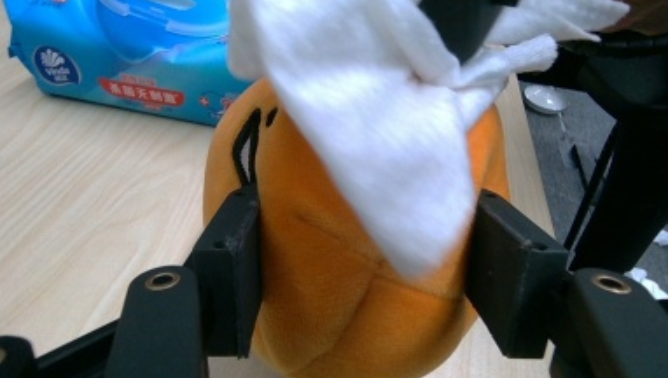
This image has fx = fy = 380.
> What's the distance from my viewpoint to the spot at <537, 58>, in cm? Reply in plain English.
The spot at <537, 58> appears at a camera distance of 9.9 centimetres.
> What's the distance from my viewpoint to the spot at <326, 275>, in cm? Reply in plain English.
The spot at <326, 275> appears at a camera distance of 8.1 centimetres.
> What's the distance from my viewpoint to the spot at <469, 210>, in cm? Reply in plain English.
The spot at <469, 210> appears at a camera distance of 8.3 centimetres.
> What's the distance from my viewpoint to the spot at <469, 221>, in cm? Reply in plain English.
The spot at <469, 221> appears at a camera distance of 8.5 centimetres.
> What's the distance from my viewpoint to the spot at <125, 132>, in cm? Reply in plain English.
The spot at <125, 132> appears at a camera distance of 26.1 centimetres.
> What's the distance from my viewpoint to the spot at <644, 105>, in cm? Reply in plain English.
The spot at <644, 105> appears at a camera distance of 27.7 centimetres.
